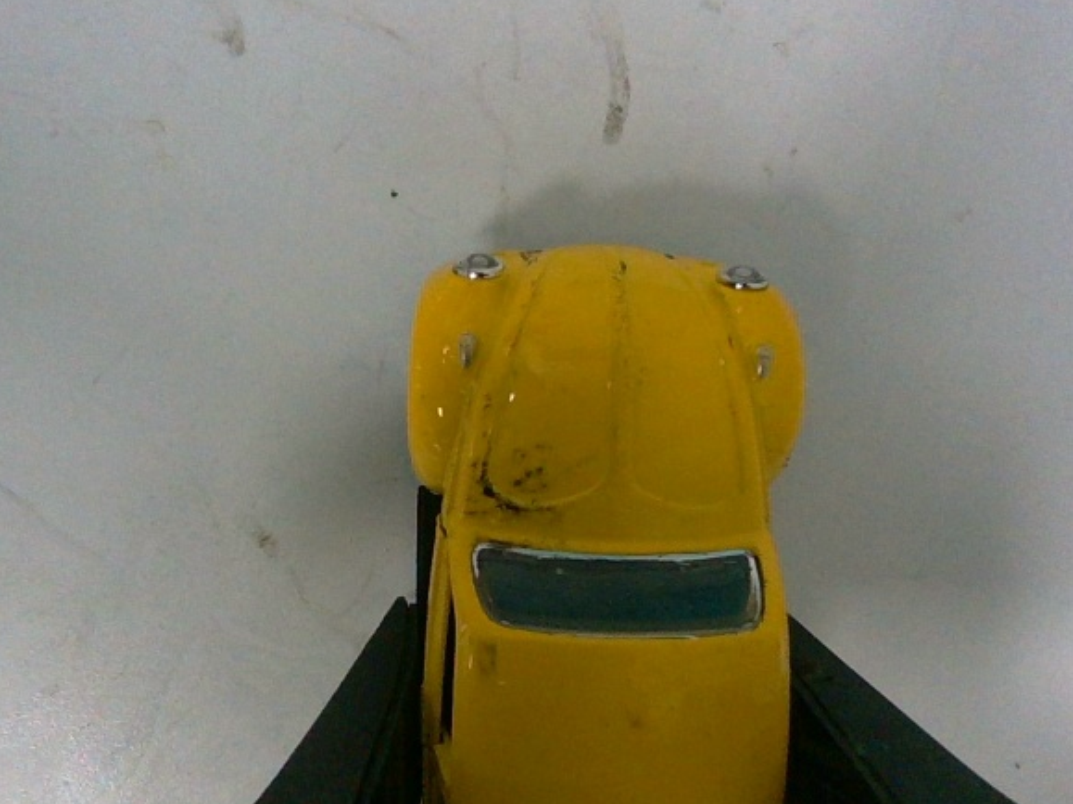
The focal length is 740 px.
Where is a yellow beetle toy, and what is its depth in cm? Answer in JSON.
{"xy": [608, 549], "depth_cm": 7.7}
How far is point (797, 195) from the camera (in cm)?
11.0
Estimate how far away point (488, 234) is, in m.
0.104
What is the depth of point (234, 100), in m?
0.100
